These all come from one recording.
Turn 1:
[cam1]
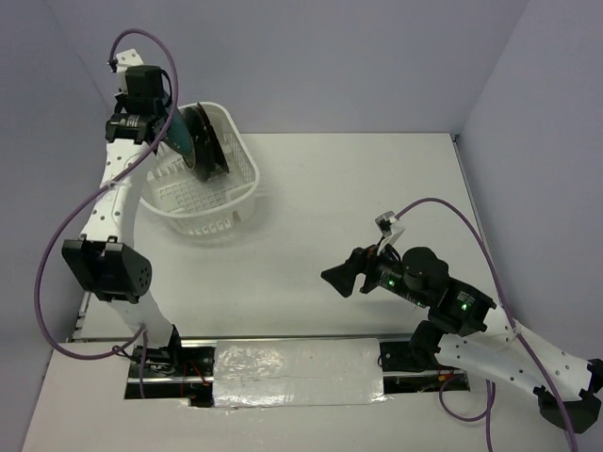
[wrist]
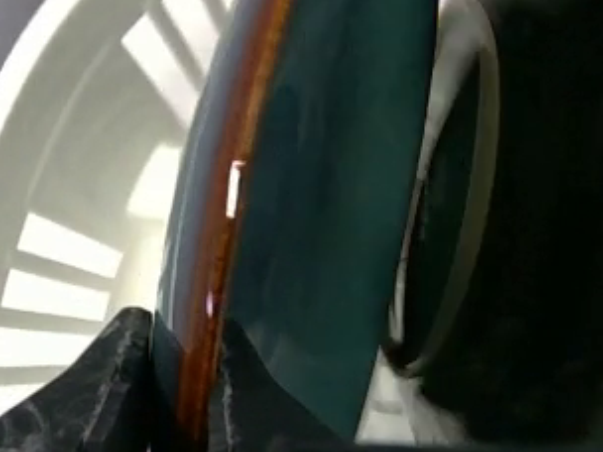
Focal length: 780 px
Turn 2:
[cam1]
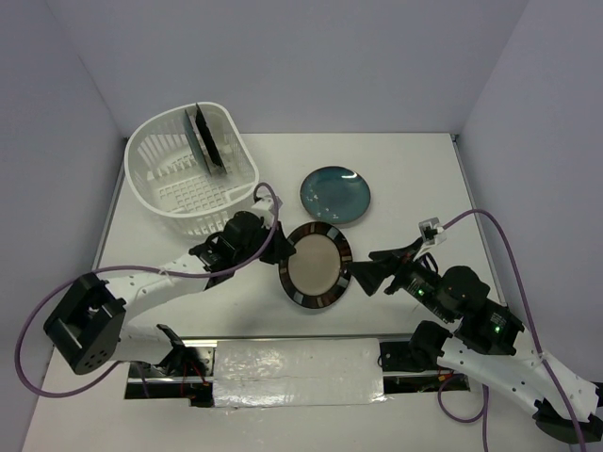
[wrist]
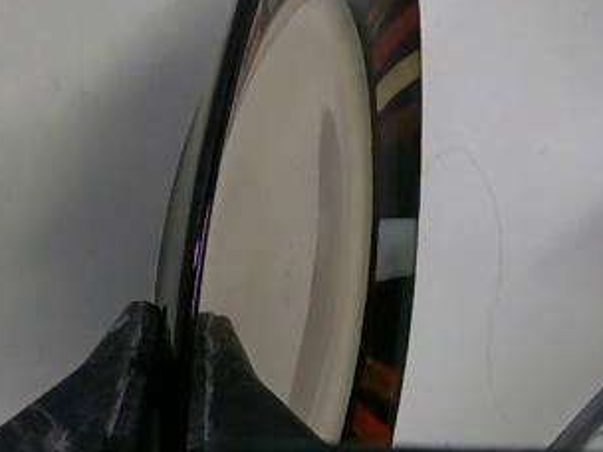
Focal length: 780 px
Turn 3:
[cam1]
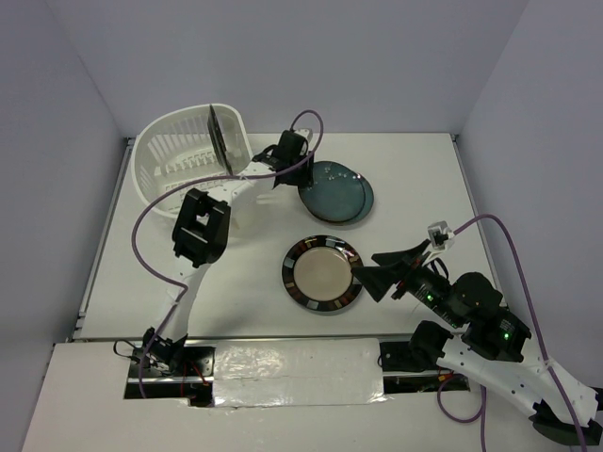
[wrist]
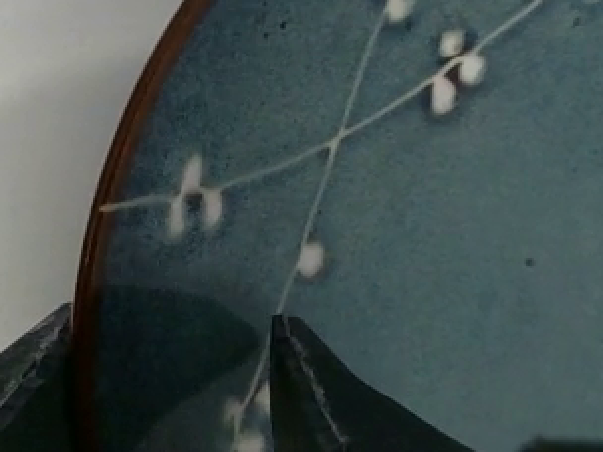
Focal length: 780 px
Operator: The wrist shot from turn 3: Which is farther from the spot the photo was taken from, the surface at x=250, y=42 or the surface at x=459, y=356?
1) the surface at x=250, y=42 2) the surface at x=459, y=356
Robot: 2
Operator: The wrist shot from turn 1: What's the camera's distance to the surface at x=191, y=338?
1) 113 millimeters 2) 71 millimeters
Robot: 1
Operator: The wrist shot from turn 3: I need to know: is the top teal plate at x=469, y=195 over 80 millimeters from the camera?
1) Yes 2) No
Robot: 1
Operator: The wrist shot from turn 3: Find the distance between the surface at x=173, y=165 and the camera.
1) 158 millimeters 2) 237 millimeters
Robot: 1
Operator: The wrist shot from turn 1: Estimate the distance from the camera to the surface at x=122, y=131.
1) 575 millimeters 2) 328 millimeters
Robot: 2
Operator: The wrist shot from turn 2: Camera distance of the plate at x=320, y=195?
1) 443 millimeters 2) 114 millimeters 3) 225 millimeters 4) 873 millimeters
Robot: 3
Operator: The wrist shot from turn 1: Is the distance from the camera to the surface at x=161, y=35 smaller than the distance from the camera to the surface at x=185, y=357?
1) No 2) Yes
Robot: 1
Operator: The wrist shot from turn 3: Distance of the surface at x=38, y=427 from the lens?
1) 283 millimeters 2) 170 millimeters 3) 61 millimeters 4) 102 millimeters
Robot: 4
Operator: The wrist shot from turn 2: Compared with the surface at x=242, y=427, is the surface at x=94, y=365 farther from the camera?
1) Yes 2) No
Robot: 1
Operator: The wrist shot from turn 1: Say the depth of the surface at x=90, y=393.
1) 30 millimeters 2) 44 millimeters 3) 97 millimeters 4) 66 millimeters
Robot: 3
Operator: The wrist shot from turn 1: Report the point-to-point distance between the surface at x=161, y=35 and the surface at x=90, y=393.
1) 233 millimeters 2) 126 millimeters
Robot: 1
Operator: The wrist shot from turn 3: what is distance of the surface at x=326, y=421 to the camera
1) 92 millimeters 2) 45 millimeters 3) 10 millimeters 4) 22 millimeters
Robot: 1
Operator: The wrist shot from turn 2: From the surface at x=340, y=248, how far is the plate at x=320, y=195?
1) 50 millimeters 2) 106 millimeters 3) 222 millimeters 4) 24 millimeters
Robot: 4
